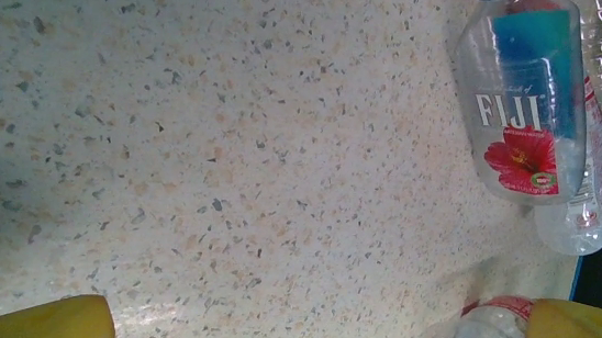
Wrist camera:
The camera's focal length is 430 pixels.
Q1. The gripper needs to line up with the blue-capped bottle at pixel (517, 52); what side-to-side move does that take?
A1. My estimate is 9.6 centimetres right.

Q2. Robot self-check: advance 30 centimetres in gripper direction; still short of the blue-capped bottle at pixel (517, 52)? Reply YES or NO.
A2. NO

